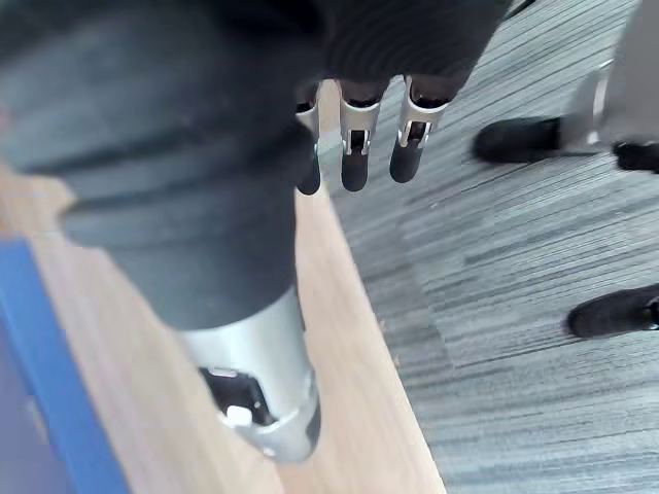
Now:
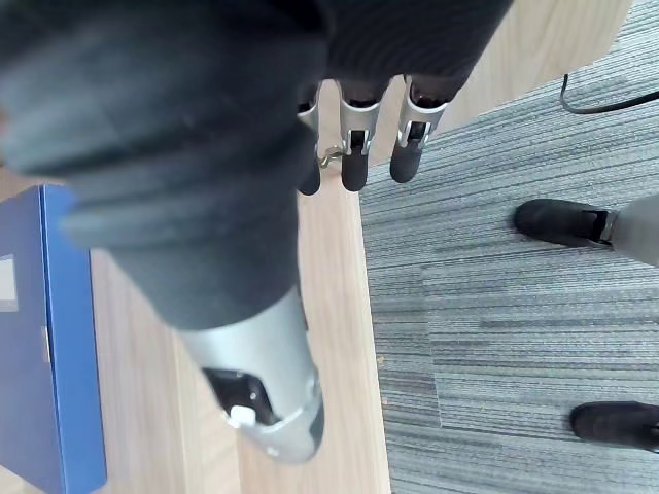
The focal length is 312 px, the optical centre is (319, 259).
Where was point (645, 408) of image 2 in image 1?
[632, 293]
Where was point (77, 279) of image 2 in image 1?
[41, 338]
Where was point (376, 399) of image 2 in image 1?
[387, 360]
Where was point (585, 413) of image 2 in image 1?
[580, 314]
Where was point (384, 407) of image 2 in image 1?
[398, 366]
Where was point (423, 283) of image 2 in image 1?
[403, 238]
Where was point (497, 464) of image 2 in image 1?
[514, 385]
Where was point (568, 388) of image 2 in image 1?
[560, 296]
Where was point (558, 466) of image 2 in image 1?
[569, 369]
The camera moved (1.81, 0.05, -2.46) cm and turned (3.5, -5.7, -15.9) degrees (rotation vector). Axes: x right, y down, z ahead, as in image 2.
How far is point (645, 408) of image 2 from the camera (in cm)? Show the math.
Same point in image 1: (632, 293)
Lens distortion: too large to triangulate
Estimated depth ≈ 46.1 cm
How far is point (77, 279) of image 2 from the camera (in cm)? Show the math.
Same point in image 1: (41, 338)
Lens distortion: small
Without the rotation = (41, 338) rotated by (-3.5, 5.7, 15.9) degrees = (78, 281)
Disparity in y = 281 - 279 = 2 px, too small to triangulate
Estimated depth ≈ 31.7 cm
